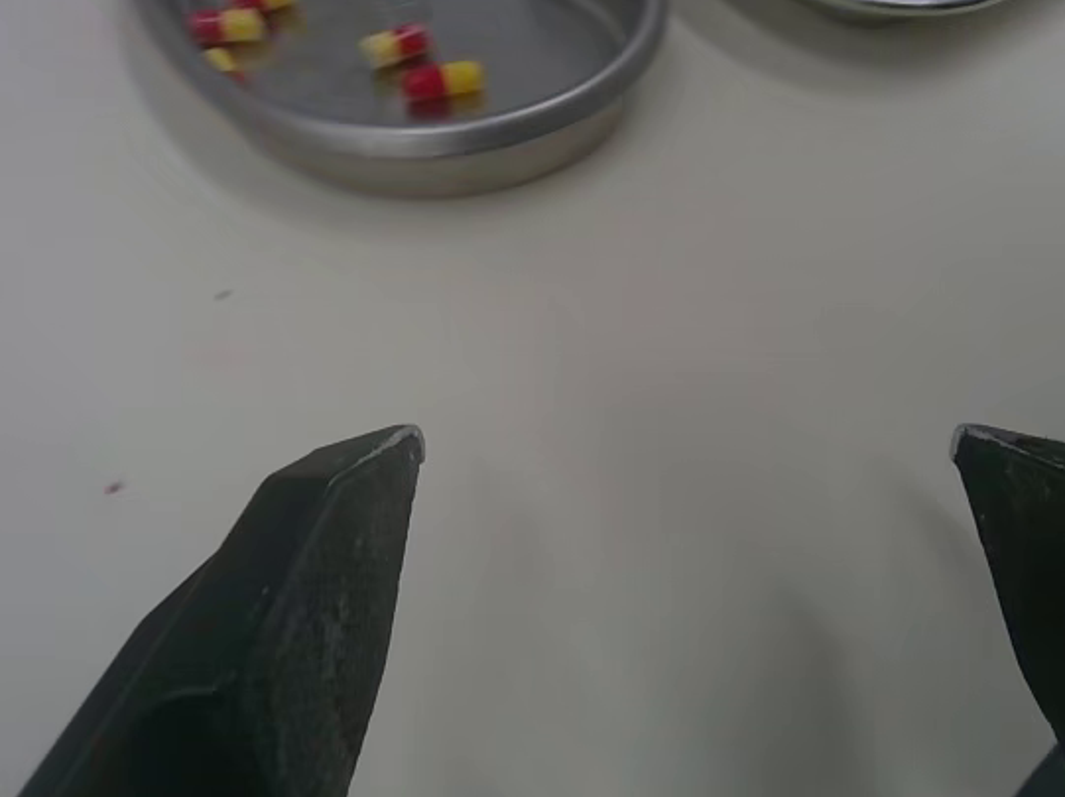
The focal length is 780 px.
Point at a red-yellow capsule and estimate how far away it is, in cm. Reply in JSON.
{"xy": [432, 81], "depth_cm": 17.1}
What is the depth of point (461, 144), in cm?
14.4
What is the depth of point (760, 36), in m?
0.192
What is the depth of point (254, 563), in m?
0.063
